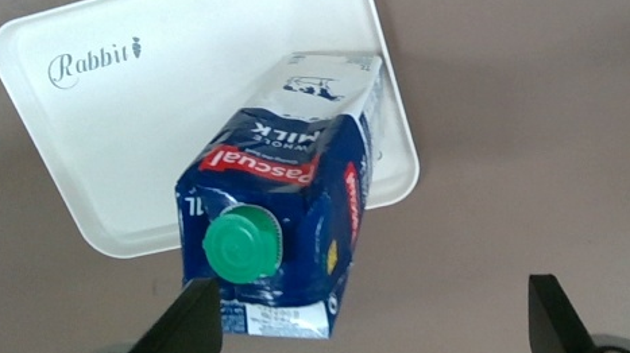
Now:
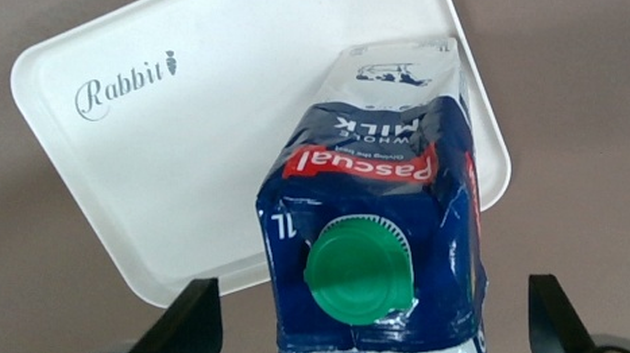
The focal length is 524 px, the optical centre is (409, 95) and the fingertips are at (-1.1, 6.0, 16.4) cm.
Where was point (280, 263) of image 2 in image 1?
[189, 233]
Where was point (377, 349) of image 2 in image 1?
[251, 302]
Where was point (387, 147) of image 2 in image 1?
[288, 152]
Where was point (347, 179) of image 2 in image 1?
[246, 177]
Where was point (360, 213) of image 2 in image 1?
[250, 203]
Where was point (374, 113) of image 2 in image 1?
[288, 121]
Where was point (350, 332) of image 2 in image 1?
[233, 288]
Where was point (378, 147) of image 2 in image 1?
[281, 152]
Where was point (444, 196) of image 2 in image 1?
[311, 197]
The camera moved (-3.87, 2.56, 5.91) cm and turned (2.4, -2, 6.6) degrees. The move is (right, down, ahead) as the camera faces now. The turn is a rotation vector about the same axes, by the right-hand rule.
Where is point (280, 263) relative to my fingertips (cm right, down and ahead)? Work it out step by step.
In image 1: (189, 233)
Lens distortion: small
Without the rotation = (189, 233) rotated by (-2.4, 2, -6.6) degrees = (226, 278)
Shift in x = 226 - 280 = -54 px
Pixels from centre = 226 - 409 = -183 px
Depth = (focal length * move right - pixels from centre * move ahead) / shift = (524 * (-3.87) - (-183) * 5.91) / (-54) = (-2027.88 - (-1081.53)) / (-54) = -946.35 / (-54) = 17.5 cm
Right of the camera = (x - centre x) * depth / focal length = (280 - 409) * 17.5 / 524 = -4.3 cm
Down from the camera = (y - centre y) * depth / focal length = (263 - 95) * 17.5 / 524 = 5.6 cm
Offset = (right, down, depth) - fingertips = (-4.3, 5.6, 17.5) - (-1.1, 6.0, 16.4) = (-3.2, -0.4, 1.1) cm
If I closed now, would that point be between the fingertips? maybe
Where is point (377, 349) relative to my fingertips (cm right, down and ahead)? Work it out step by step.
In image 1: (251, 302)
Lens distortion: small
Without the rotation = (251, 302) rotated by (-2.4, 2, -6.6) degrees = (294, 342)
Shift in x = 294 - 377 = -83 px
Pixels from centre = 294 - 409 = -115 px
Depth = (focal length * move right - pixels from centre * move ahead) / shift = (524 * (-3.87) - (-115) * 5.91) / (-83) = (-2027.88 - (-679.65)) / (-83) = -1348.23 / (-83) = 16.2 cm
Right of the camera = (x - centre x) * depth / focal length = (377 - 409) * 16.2 / 524 = -1.0 cm
Down from the camera = (y - centre y) * depth / focal length = (349 - 95) * 16.2 / 524 = 7.9 cm
Offset = (right, down, depth) - fingertips = (-1.0, 7.9, 16.2) - (-1.1, 6.0, 16.4) = (0.1, 1.9, -0.2) cm
If I closed now, would that point be between the fingertips? no
